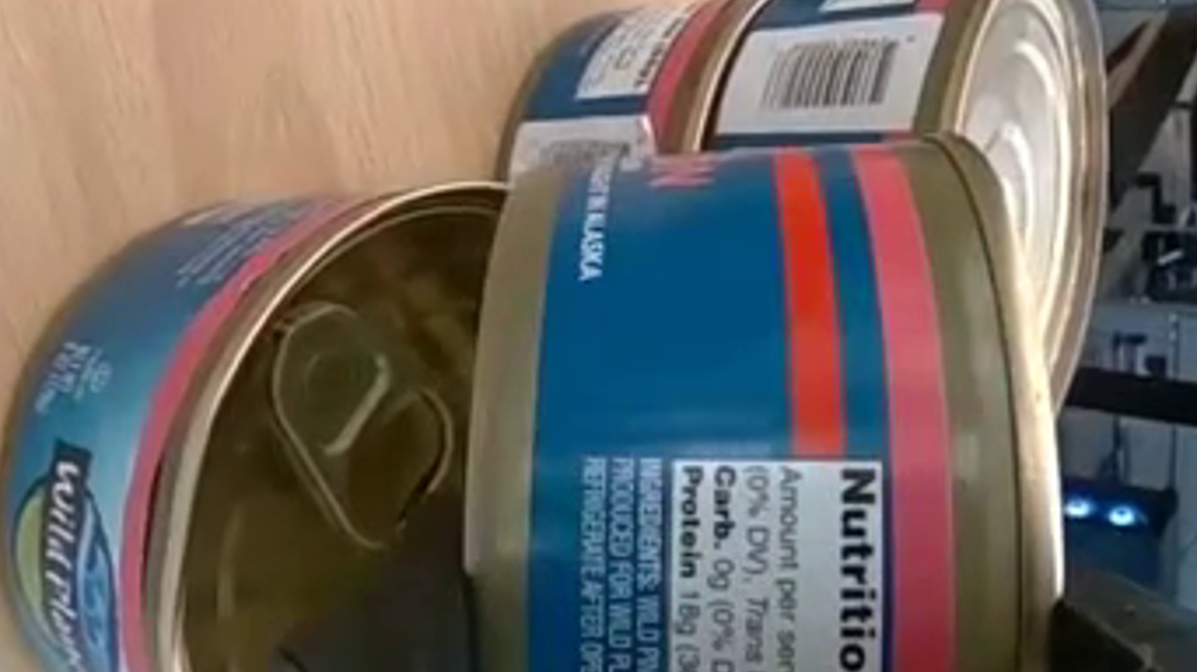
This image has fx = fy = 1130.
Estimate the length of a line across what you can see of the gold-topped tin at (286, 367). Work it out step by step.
Real size ~ 7.4 cm
Edge pixels: (15, 622), (485, 182)
Size in the image = sqrt((485 - 15)**2 + (622 - 182)**2) = 644 px
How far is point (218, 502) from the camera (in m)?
0.115
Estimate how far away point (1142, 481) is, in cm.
286.0
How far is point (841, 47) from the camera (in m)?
0.173
